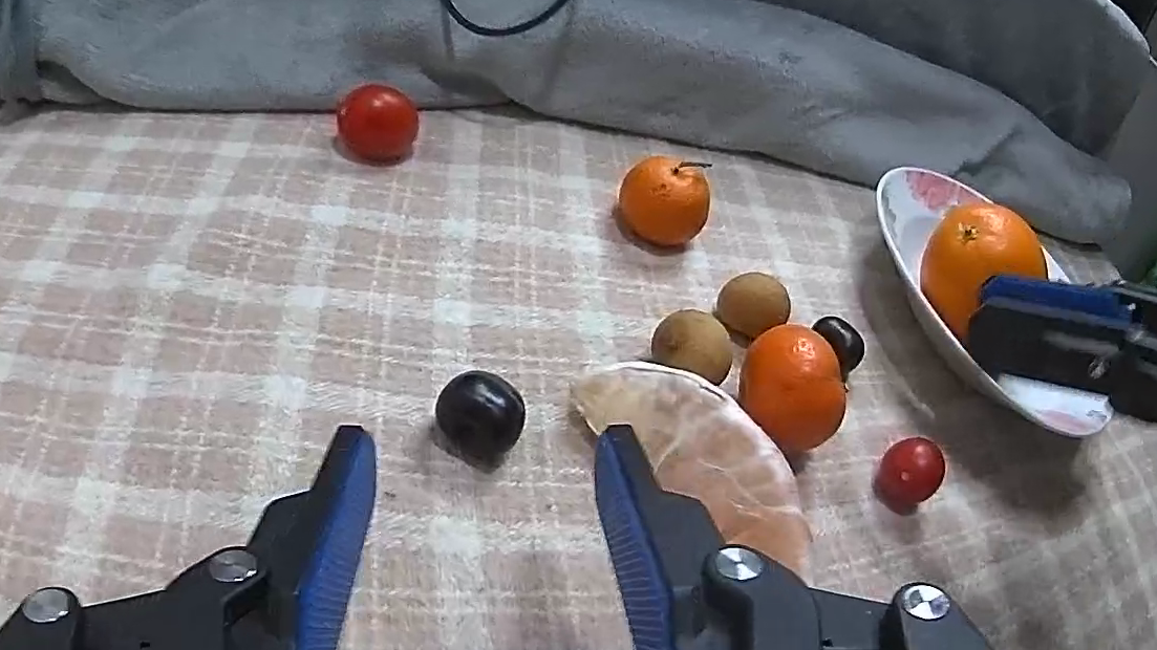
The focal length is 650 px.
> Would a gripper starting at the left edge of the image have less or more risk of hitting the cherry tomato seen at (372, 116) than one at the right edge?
more
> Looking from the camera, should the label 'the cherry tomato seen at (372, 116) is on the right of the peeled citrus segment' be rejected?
yes
